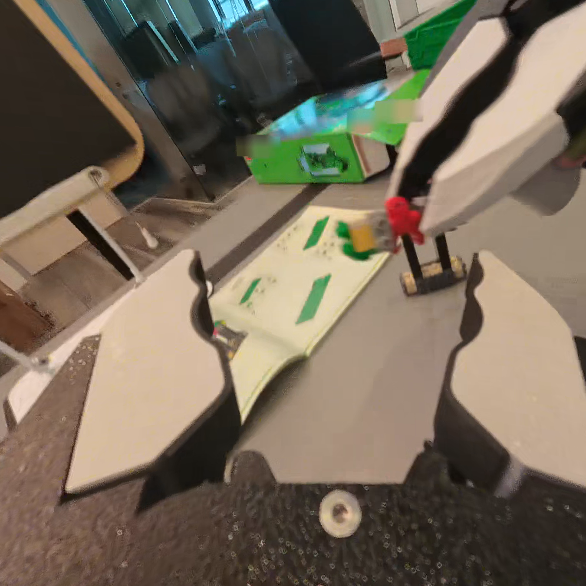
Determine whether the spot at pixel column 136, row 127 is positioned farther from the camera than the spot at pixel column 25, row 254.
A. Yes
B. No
B
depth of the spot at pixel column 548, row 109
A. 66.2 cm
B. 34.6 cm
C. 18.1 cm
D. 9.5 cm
D
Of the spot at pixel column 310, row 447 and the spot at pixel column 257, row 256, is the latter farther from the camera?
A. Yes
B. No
A
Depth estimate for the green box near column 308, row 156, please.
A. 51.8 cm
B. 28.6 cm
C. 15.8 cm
A
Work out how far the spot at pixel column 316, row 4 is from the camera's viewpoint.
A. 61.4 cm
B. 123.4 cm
B
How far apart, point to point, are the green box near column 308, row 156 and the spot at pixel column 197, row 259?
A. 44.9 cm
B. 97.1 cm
A
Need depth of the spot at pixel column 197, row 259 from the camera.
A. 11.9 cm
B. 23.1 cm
A
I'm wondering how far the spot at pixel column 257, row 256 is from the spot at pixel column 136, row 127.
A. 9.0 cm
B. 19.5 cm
B
